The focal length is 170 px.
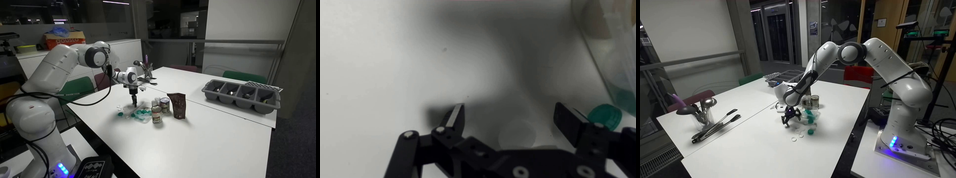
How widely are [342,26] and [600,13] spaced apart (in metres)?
0.183

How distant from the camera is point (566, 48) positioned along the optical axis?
15.3 cm

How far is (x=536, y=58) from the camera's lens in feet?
0.494

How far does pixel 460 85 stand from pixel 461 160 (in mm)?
70

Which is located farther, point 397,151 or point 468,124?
point 468,124

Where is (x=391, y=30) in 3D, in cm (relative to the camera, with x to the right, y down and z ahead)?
(-5.8, -4.0, 11.6)

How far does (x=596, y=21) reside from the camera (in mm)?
134

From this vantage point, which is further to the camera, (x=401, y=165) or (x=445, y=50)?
(x=445, y=50)

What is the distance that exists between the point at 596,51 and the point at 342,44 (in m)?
0.209

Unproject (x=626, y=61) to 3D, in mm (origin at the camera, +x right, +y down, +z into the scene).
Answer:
(109, -19, 122)

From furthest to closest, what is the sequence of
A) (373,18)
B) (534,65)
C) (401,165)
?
1. (534,65)
2. (373,18)
3. (401,165)

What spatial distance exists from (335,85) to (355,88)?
1.2cm

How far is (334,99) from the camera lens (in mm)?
125

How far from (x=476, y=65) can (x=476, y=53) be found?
1.0cm

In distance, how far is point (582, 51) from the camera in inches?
6.26

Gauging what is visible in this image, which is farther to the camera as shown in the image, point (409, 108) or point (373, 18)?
point (409, 108)

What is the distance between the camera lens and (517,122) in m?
0.173

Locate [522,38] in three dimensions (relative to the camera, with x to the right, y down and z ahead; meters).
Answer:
(0.039, -0.041, 0.140)

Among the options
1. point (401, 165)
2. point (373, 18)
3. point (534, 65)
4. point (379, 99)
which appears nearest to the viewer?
point (401, 165)

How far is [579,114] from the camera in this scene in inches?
5.10

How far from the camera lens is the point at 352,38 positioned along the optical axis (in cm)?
11.3

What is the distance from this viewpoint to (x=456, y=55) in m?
0.133

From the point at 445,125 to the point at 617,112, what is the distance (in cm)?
19.7
